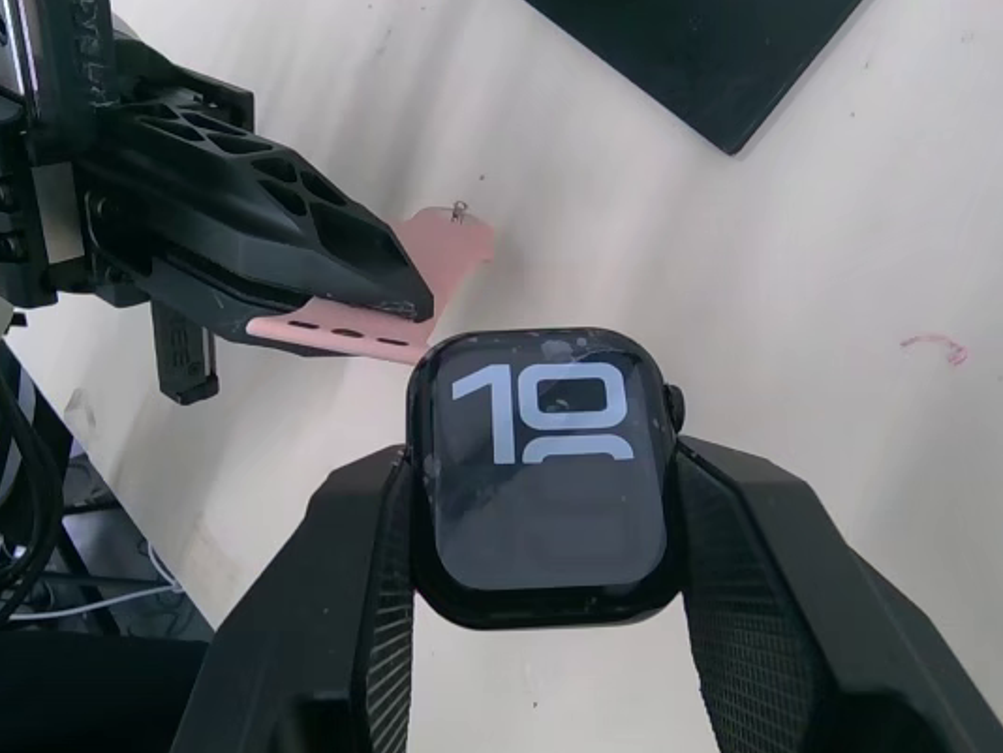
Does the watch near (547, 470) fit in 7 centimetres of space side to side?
Yes
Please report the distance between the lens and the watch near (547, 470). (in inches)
3.6
